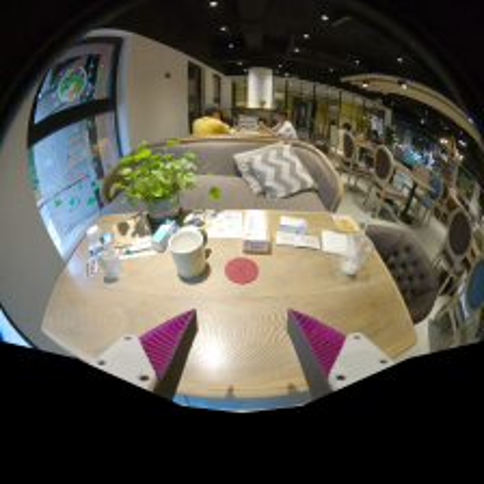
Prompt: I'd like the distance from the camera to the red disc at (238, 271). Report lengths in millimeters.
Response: 495 millimeters

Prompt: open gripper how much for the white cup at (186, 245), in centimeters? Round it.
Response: 8 centimeters

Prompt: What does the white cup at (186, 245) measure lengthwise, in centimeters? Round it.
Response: 13 centimeters

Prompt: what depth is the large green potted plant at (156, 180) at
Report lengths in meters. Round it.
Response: 0.52 meters

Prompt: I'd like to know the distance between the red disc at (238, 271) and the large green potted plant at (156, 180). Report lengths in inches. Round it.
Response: 15 inches

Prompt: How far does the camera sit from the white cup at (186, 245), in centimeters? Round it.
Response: 48 centimeters

